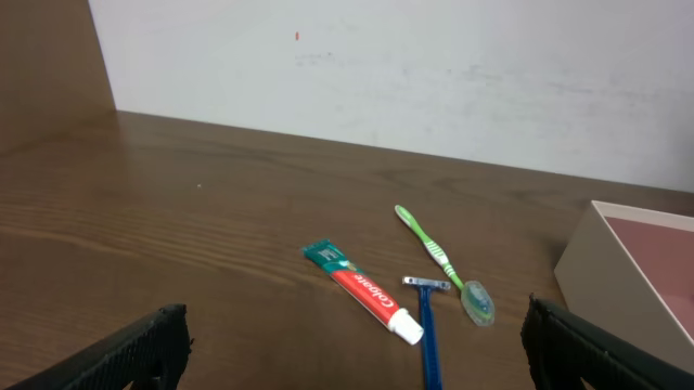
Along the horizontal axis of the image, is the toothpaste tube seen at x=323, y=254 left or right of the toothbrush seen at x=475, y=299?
Left

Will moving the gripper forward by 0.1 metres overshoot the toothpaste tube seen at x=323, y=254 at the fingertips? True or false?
False

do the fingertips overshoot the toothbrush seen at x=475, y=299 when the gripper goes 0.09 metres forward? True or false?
False

